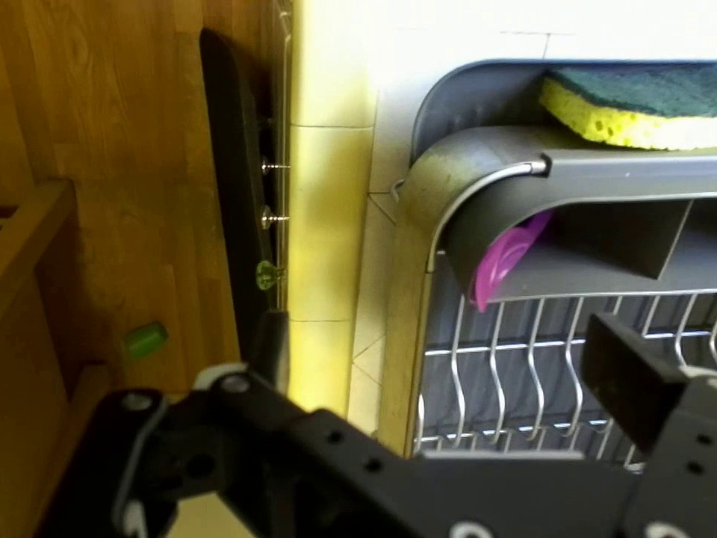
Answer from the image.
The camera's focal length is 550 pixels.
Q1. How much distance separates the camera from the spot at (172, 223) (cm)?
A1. 130.6 cm

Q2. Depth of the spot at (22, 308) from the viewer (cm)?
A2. 100.6 cm

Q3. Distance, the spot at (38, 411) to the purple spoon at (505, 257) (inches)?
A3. 44.5 in

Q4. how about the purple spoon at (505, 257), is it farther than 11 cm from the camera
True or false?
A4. True

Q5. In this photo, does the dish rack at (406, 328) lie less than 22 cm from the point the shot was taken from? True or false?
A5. False

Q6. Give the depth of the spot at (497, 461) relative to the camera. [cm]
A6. 9.6 cm

